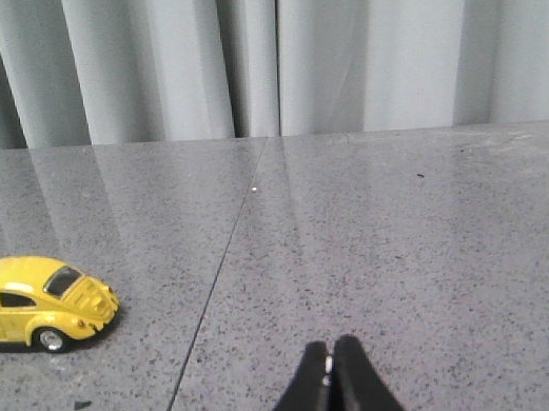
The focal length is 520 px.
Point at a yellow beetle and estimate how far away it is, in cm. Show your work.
Location: (50, 304)
Opposite edges: (56, 259), (56, 351)
Apparent size = 351 - 259 = 92 px
Actual size: about 5.1 cm
Depth = focal length * actual size / apparent size = 520 * 5.1 / 92 = 28.8 cm
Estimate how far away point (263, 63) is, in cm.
64.2
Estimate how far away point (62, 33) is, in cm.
66.9
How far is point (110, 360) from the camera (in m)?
0.27
